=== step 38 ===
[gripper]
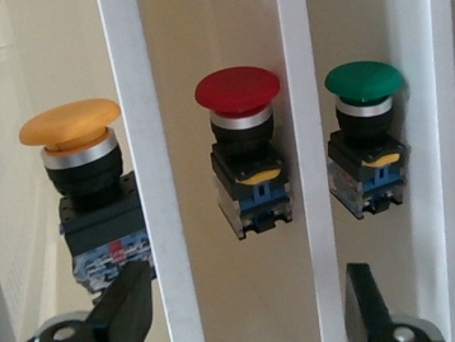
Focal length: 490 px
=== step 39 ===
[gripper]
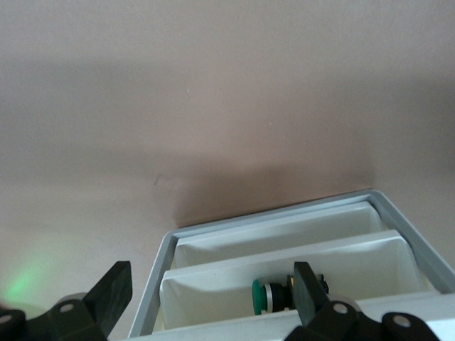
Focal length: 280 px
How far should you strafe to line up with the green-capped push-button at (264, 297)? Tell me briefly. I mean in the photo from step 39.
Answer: Just about 4.6 centimetres right.
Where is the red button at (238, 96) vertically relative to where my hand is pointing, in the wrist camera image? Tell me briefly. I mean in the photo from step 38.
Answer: Estimate: 6.6 centimetres up.
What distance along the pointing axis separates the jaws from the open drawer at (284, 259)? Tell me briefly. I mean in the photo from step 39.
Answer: Around 11.8 centimetres forward.
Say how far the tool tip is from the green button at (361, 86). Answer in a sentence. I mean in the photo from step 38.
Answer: It measures 12.2 centimetres.
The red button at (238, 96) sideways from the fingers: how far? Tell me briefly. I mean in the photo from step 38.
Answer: Something like 0.7 centimetres left.
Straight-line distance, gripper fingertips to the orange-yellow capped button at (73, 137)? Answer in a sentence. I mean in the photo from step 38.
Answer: The gap is 8.9 centimetres.
